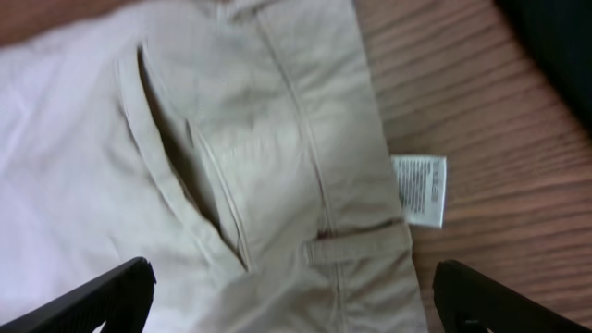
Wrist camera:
lens-to-black garment at (x=551, y=22) distance (cm): 15.8
the black garment at (x=551, y=22) offset left or right of the jaws (cm): right 13.7
